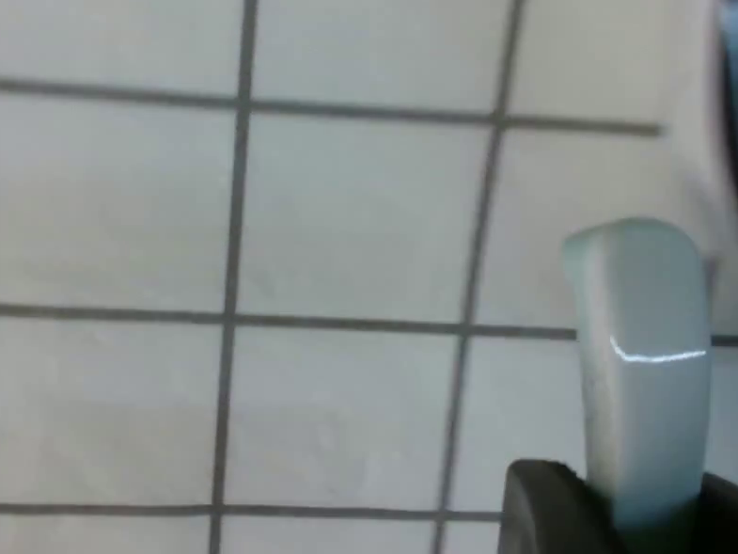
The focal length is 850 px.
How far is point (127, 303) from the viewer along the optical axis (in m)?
0.152

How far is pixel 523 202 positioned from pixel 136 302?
7.3 centimetres

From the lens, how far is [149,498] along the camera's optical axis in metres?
0.161

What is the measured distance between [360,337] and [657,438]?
6.8 cm

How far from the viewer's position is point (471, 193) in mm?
156

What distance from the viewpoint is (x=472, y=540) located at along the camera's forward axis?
17.4 centimetres

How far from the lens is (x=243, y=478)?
0.163 metres

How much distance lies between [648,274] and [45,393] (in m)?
0.108

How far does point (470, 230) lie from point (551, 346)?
1.12 inches

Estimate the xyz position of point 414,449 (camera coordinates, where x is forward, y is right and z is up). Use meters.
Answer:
(0.167, 0.009, -0.034)

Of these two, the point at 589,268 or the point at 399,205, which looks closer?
the point at 589,268

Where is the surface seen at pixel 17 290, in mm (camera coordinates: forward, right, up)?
(148, -63, -2)

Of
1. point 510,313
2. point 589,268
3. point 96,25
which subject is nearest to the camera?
point 589,268

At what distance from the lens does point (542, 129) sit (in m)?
0.155

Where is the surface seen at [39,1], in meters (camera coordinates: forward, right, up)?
(0.136, -0.054, 0.045)

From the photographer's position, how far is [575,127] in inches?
6.13

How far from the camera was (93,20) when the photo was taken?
13.8 centimetres

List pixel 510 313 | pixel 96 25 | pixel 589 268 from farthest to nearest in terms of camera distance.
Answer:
pixel 510 313
pixel 96 25
pixel 589 268

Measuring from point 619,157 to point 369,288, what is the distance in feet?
0.166

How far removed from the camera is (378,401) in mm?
164

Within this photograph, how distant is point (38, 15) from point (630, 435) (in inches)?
4.33

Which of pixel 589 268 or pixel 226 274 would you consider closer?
pixel 589 268
